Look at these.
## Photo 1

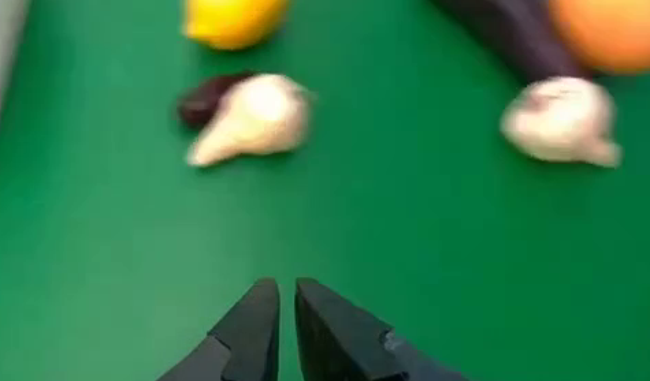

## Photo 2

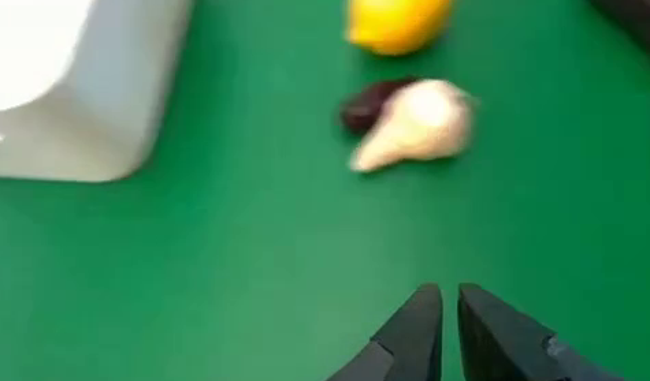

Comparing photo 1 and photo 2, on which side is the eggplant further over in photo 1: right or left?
Left
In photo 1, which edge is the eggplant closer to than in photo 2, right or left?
Left
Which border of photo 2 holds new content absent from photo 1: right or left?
Left
